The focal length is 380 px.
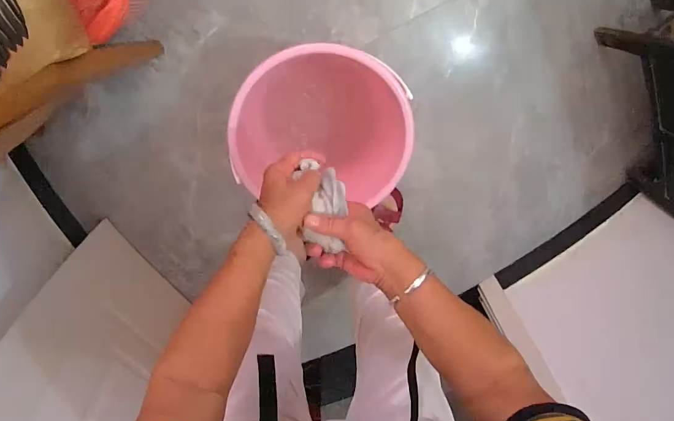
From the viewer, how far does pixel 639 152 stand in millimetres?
883

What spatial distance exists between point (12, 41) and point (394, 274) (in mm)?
589

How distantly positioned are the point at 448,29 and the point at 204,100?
0.60 meters

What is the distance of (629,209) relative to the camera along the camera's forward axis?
92.1cm

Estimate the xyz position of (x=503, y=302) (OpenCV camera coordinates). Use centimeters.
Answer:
(46.7, 27.0, 97.7)

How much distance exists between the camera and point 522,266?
3.505 ft

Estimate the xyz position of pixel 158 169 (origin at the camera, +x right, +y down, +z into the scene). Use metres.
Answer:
(-0.446, -0.094, 0.870)

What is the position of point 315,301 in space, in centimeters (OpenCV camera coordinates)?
(-6.8, 29.3, 119.6)

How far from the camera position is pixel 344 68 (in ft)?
2.39

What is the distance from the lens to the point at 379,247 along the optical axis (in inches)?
16.39

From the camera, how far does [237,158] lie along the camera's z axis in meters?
0.60

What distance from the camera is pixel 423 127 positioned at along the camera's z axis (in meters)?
0.90

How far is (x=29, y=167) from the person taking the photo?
0.80m

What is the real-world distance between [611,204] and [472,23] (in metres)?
0.74

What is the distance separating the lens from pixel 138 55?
74.6cm

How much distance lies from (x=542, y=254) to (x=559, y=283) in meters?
0.20

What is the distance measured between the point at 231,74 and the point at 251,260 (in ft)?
1.88
